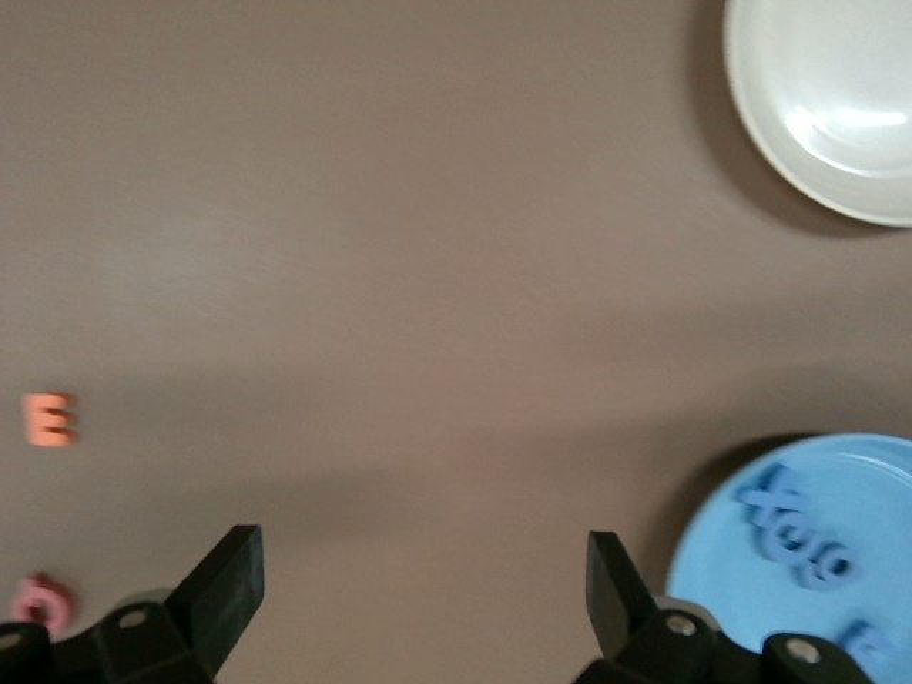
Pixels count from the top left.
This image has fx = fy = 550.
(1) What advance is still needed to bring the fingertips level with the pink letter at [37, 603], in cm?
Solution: 17.1 cm
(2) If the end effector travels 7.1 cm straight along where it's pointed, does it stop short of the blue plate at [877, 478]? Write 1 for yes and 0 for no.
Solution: 1
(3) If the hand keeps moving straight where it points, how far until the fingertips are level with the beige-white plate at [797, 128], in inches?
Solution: 5.9 in
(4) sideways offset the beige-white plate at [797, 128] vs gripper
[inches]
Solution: Right: 7.7 in
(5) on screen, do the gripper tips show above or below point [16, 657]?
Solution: Above
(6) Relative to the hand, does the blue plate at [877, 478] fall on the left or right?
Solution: Right
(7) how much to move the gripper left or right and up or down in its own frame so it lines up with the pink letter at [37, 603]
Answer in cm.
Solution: Left: 25.6 cm / down: 11.4 cm
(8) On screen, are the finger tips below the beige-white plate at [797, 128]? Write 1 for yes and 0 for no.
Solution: 1
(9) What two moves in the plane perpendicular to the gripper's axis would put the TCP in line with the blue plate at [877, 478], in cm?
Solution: Right: 25.2 cm / down: 2.7 cm
